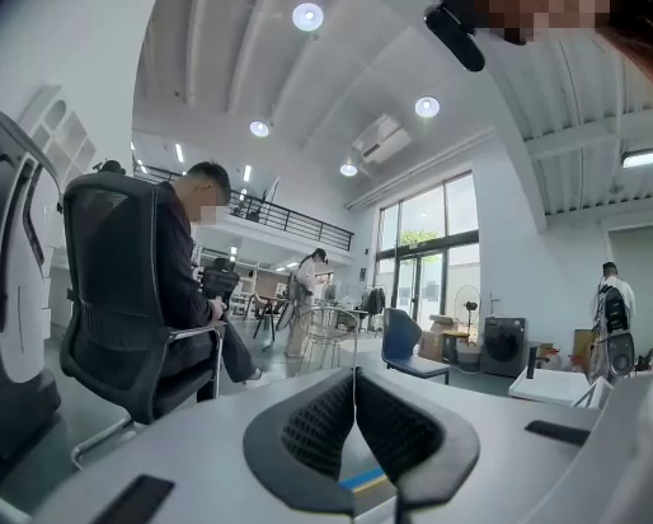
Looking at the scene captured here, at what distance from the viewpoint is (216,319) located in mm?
775

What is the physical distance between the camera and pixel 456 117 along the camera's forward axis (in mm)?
3573

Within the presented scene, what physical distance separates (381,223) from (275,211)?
3749 mm

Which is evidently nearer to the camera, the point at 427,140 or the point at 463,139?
the point at 463,139

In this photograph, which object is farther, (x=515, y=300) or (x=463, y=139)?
(x=463, y=139)

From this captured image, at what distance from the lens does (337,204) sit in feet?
23.885

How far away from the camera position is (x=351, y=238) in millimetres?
7578

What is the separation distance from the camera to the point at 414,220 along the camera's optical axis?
5469mm

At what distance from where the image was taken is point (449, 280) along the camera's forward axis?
400.8 cm

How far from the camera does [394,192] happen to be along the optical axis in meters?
6.054

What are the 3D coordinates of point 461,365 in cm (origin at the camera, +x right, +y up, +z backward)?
(227.4, -177.2, -252.4)

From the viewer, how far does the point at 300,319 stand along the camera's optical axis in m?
2.612

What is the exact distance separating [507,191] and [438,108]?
2463 millimetres

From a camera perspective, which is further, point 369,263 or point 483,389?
point 369,263

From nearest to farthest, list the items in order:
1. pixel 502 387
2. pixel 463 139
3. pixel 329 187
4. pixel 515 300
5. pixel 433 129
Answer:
pixel 502 387 → pixel 515 300 → pixel 463 139 → pixel 433 129 → pixel 329 187

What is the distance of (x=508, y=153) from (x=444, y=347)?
3.256 m

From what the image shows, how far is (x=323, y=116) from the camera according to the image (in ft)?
16.347

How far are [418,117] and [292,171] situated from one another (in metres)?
4.205

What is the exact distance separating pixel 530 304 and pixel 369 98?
19.210 feet

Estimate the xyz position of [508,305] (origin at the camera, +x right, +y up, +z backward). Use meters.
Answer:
(3.321, -0.774, -2.554)

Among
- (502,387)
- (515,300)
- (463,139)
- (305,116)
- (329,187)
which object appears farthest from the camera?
(329,187)

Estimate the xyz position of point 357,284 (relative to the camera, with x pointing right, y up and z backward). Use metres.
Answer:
(1.099, -0.791, -6.738)

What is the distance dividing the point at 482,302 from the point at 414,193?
157.08 inches
